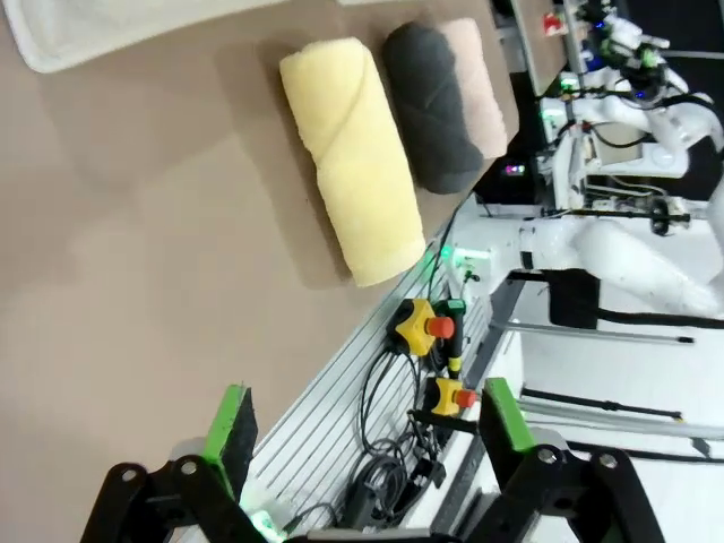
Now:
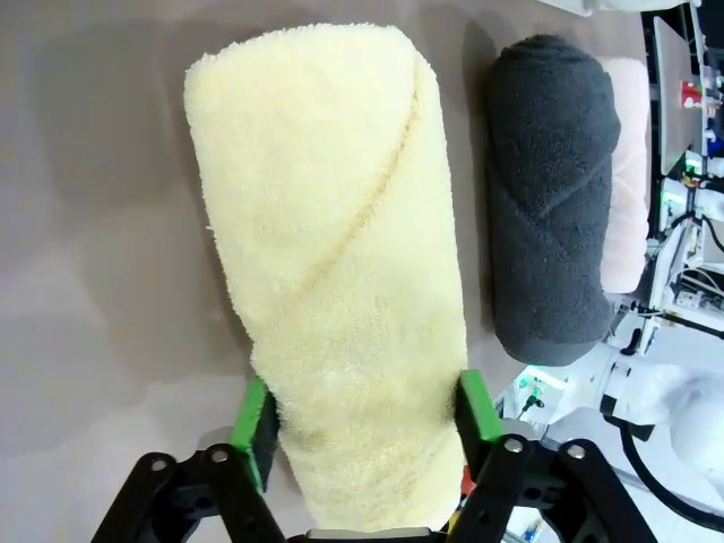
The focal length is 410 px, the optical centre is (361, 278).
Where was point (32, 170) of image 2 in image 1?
[226, 100]
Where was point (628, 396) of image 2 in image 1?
[539, 247]
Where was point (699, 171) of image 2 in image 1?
[577, 87]
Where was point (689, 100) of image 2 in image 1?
[551, 28]
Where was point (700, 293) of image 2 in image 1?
[613, 198]
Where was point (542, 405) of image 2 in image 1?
[478, 278]
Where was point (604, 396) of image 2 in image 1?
[521, 253]
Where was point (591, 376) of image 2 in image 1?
[506, 242]
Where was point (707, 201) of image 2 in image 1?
[583, 108]
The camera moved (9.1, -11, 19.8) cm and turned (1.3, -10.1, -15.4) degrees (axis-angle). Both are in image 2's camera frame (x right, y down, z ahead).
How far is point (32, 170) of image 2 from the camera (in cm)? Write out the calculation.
Match in image 1: (226, 100)
Lens distortion: too large to triangulate
Depth ≈ 9.7 cm
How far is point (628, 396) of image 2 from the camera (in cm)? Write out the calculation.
Match in image 1: (539, 247)
Lens distortion: too large to triangulate
Depth ≈ 52.7 cm
